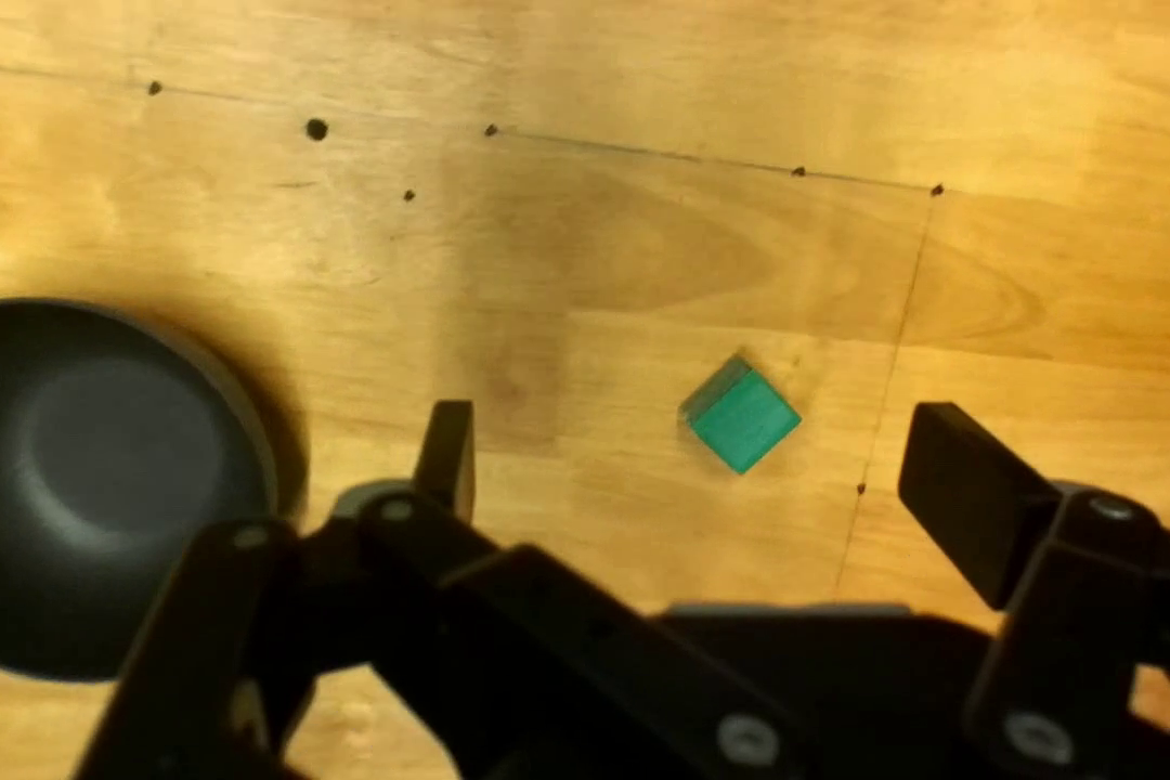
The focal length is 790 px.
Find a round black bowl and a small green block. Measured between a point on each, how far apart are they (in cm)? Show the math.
Round black bowl: at (124, 443), depth: about 37.7 cm
Small green block: at (742, 419), depth: about 34.8 cm
Gap across the image: about 28.6 cm
Depth gap = 37.7 - 34.8 = 2.9 cm
Straight-line distance = sqrt(gap across the image^2 + depth gap^2) = sqrt(28.6^2 + 2.9^2) = 28.7 cm
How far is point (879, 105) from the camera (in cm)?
34.7
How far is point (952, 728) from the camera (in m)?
0.077
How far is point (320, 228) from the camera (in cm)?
35.4
